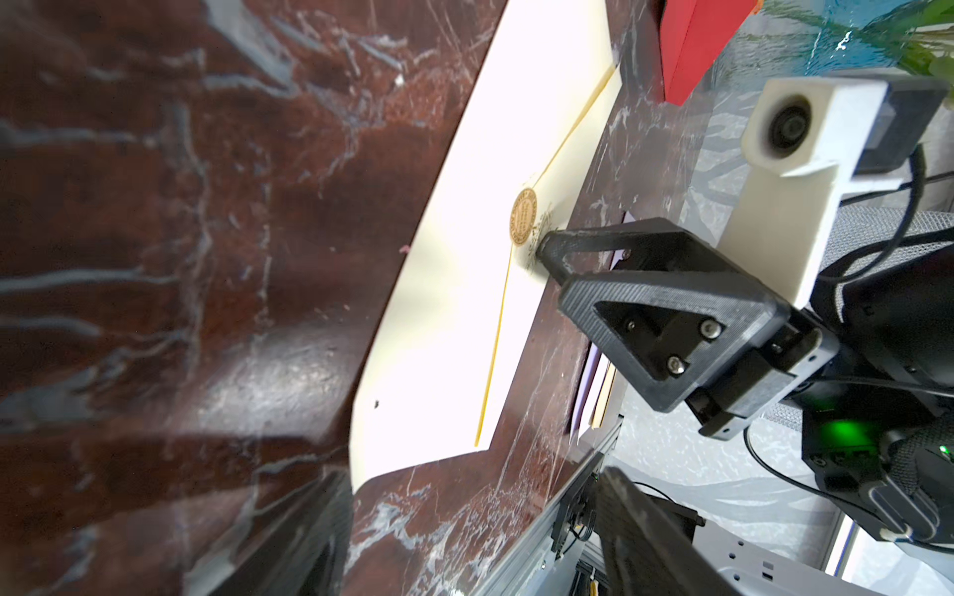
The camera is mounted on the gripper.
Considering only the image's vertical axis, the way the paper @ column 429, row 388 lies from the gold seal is down.
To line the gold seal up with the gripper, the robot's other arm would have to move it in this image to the left.
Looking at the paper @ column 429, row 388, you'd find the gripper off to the right in this shot.
